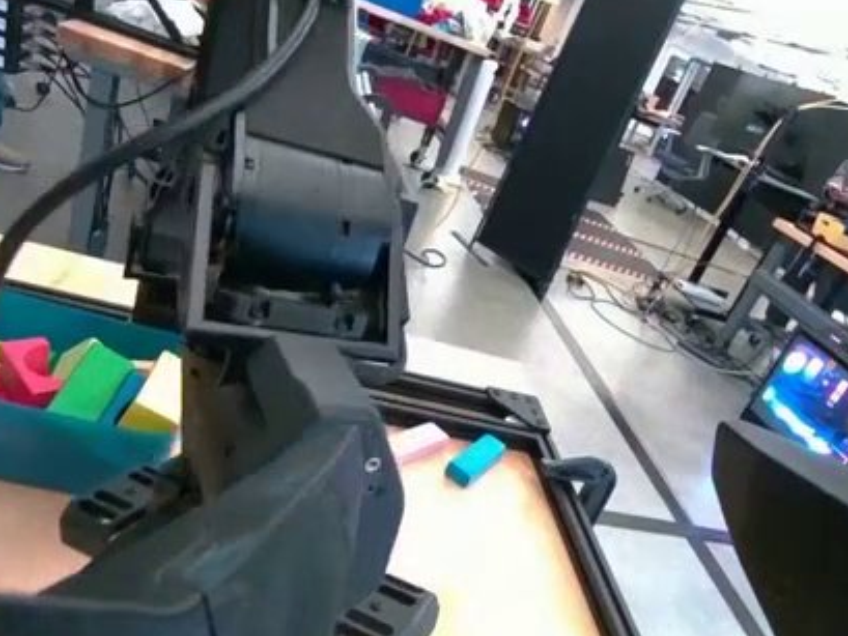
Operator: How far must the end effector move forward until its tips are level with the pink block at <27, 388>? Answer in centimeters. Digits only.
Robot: 29.1
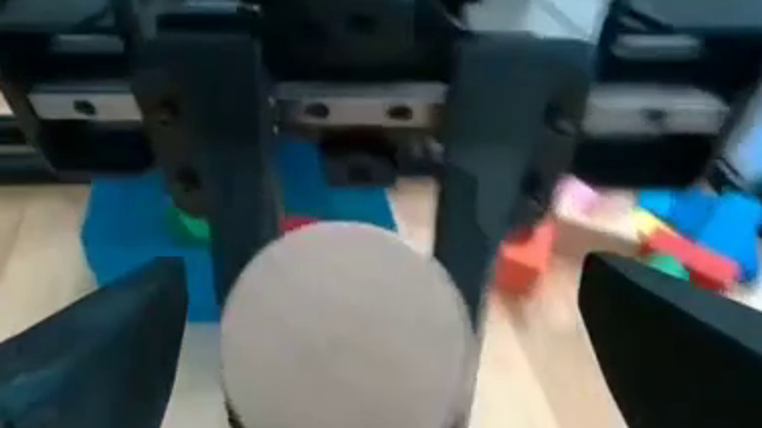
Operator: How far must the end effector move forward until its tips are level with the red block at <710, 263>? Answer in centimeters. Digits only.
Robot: 30.2
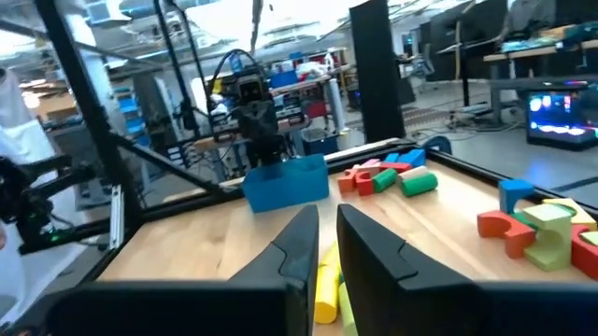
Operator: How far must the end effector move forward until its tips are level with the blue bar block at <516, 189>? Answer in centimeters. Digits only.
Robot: 24.4
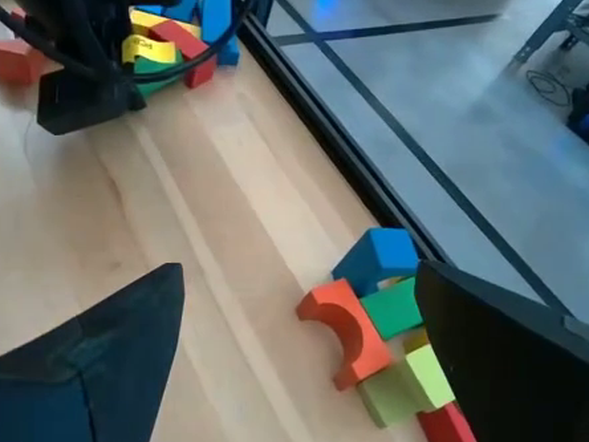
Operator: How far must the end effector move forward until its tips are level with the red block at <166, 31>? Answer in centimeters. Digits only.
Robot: 33.2
